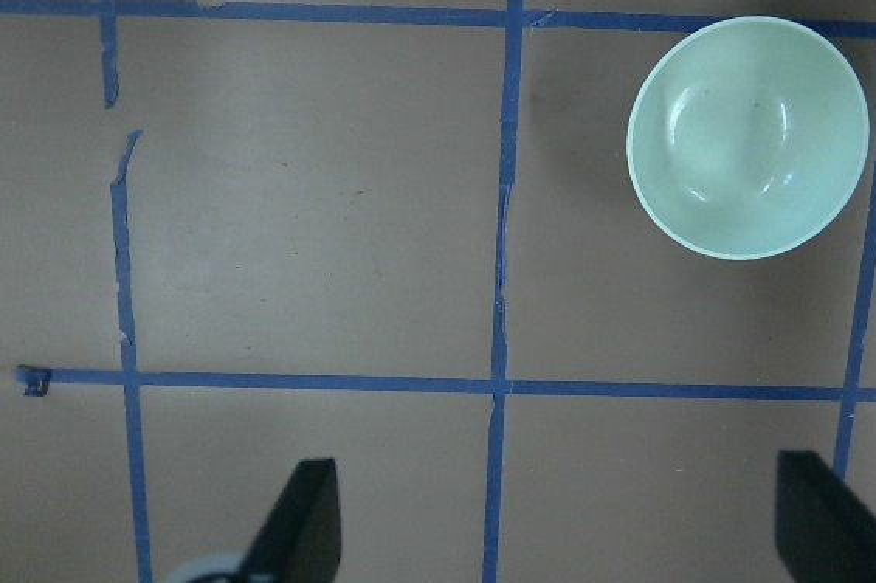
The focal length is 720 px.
(1) In gripper coordinates, how is the green bowl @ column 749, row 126 offset from the fingertips (m)?
Solution: right: 0.144 m, up: 0.078 m and forward: 0.303 m
